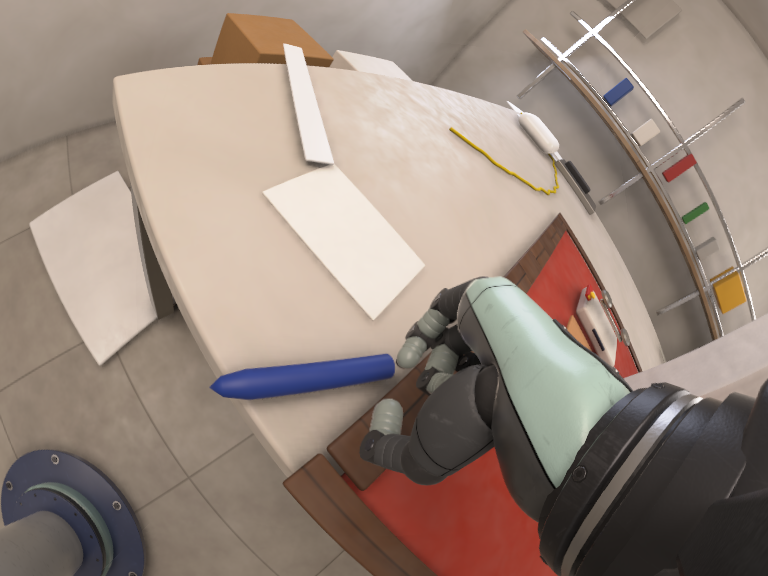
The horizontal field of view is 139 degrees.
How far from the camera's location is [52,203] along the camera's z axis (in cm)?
66.0

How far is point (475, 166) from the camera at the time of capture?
64.7 cm

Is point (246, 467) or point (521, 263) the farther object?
point (246, 467)

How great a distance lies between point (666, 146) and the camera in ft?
4.483

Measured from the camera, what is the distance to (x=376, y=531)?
0.202m

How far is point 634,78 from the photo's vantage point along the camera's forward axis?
118.0 centimetres

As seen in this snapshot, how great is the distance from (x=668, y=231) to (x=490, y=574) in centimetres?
243.8

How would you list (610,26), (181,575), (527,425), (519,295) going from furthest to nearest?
1. (610,26)
2. (181,575)
3. (519,295)
4. (527,425)

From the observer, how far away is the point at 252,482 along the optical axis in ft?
2.478

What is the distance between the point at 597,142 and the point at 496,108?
48.26 inches

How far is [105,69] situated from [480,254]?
1490 millimetres

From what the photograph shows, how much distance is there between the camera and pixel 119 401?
0.634 m

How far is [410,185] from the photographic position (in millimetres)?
464

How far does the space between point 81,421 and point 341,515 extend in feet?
2.976

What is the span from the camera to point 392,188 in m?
0.435

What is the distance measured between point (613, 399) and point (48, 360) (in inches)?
45.57

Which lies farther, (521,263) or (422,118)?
(422,118)

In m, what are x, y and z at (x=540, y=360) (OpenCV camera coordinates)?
(0.043, 0.020, 0.078)

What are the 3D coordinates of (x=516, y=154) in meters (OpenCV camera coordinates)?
(0.436, -0.439, 0.912)

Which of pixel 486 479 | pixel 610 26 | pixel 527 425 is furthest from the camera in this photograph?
pixel 610 26

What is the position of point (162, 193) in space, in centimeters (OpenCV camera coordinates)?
(-21.3, -9.1, 24.2)

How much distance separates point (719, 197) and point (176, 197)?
2.719 meters

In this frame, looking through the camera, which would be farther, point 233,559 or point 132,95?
point 233,559
